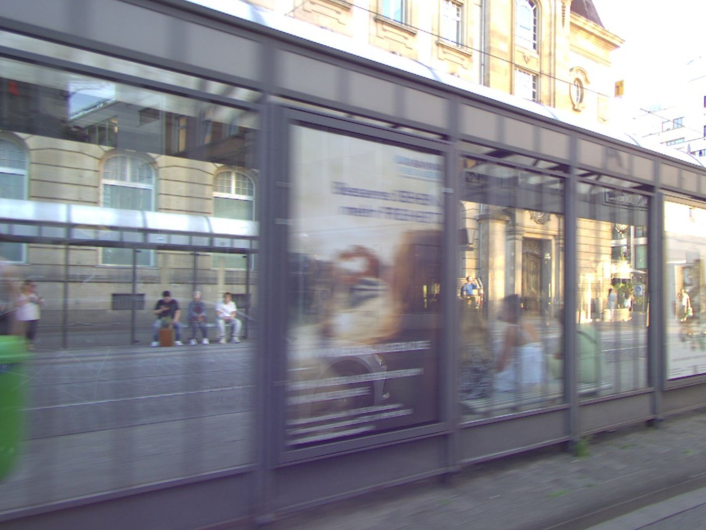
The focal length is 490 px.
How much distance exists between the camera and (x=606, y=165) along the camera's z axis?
421 centimetres

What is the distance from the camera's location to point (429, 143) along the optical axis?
3139mm

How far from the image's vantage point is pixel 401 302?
10.2 feet

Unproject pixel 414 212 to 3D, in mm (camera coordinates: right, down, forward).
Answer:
(404, -329, 3165)

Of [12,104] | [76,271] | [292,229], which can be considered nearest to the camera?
[292,229]

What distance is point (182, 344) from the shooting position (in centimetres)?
1105

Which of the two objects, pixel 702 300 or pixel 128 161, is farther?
pixel 702 300

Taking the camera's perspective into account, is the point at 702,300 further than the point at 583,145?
Yes

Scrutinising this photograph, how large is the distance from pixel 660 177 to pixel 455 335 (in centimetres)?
306

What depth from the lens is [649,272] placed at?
455cm

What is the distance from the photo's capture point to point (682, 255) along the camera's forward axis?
16.1 feet

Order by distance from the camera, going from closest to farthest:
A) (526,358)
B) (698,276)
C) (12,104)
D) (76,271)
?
(12,104), (526,358), (698,276), (76,271)

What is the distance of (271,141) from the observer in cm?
260

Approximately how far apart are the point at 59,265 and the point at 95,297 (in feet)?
4.24

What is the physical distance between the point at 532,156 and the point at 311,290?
2.08 metres

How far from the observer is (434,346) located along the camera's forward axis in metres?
3.15

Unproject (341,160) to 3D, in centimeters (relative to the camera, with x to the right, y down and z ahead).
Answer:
(-7, -59, 291)

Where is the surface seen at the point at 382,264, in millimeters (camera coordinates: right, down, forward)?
(185, -2, 3025)

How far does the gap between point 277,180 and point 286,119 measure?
32 centimetres

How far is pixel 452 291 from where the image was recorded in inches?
127

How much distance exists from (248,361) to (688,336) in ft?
23.4

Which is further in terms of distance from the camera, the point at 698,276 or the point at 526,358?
the point at 698,276

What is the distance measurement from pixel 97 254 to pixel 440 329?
15.2 m
